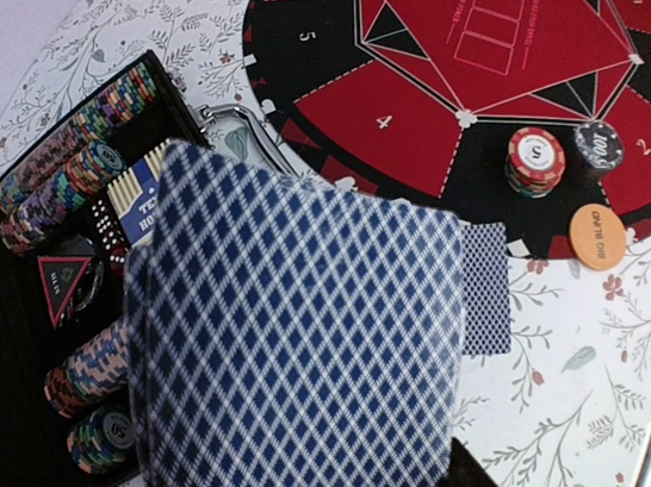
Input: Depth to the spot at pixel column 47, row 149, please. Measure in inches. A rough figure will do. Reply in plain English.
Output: About 11 inches from the camera.
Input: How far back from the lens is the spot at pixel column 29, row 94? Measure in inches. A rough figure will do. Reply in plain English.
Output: Close to 15 inches.
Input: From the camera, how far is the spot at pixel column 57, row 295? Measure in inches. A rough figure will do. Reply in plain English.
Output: Depth: 10 inches.
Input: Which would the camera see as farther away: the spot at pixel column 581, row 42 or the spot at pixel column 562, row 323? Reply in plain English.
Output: Farther: the spot at pixel column 581, row 42
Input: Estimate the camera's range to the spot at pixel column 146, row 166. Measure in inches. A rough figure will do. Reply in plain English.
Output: Looks like 11 inches.
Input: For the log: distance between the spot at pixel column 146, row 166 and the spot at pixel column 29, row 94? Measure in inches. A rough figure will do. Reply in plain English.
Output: Approximately 11 inches.
